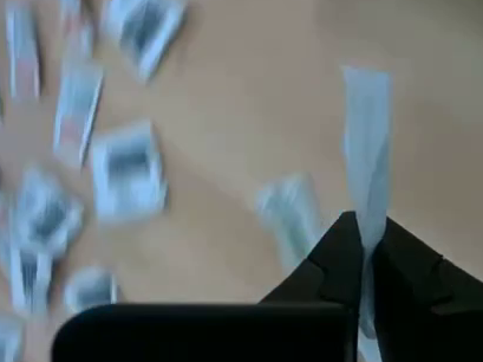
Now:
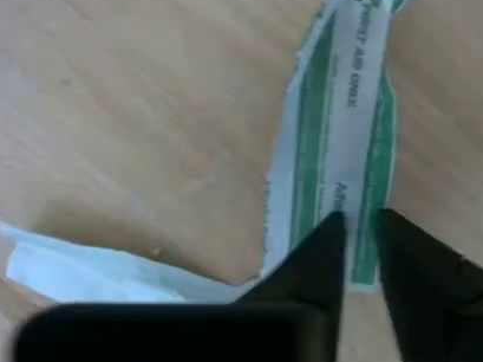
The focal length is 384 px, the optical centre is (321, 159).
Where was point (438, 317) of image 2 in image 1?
on the gripper
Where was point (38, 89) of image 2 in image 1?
out of view
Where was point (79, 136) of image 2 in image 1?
out of view
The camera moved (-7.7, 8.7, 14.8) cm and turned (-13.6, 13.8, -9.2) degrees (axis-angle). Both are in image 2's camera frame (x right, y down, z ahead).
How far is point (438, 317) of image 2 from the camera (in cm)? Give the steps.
In image 1: it moves with the camera, so can't triangulate
Depth by eye ≈ 6.6 cm
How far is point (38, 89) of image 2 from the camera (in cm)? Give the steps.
In image 1: out of view, so can't triangulate
Depth by eye ≈ 10.1 cm
